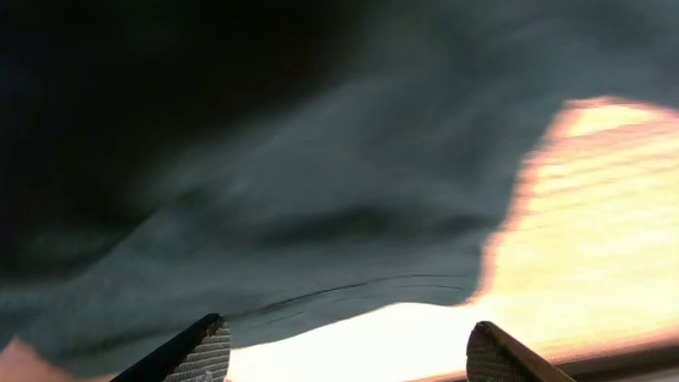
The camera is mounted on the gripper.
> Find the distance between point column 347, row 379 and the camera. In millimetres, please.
196 millimetres.
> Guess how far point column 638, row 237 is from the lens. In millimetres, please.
154 millimetres.
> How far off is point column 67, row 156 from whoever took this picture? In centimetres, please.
9.5 centimetres.
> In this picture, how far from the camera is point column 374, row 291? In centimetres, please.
14.9 centimetres.
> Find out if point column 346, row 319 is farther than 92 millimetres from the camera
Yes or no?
Yes.
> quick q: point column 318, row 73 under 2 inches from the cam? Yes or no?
No.
